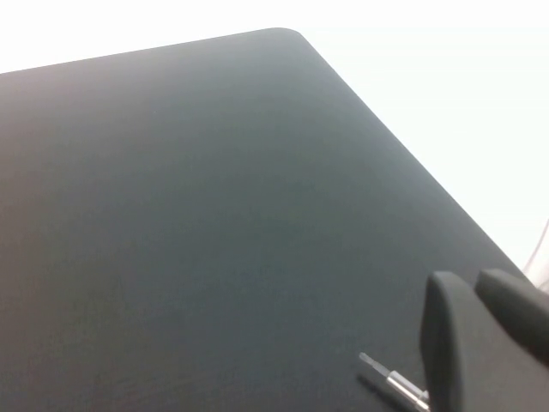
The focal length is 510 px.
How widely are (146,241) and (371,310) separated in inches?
5.51

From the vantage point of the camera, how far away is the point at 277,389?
0.794ft

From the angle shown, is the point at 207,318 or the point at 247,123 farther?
the point at 247,123

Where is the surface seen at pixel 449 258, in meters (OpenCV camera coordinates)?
(0.108, 0.028, 0.309)

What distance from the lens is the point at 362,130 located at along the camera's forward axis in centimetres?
41.7

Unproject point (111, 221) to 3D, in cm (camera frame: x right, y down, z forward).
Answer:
(-9.9, 0.6, 32.9)

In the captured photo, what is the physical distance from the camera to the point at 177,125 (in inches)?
16.45

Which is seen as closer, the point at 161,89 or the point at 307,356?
the point at 307,356

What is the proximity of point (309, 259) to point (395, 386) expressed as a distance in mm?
89

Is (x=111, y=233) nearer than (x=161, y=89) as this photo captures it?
Yes

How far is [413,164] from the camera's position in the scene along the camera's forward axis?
382 mm

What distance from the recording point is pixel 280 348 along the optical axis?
0.848 ft

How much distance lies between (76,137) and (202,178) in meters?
0.11

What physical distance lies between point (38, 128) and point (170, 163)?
121 millimetres

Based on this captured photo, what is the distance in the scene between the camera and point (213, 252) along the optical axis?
30.9cm

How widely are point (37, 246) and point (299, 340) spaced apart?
168 mm

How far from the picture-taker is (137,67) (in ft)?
1.64

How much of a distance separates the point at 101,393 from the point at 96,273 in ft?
0.25

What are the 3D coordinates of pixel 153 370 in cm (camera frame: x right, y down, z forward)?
(-5.4, 7.6, 24.9)

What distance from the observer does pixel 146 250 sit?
0.31 metres

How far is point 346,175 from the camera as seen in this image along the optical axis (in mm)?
370
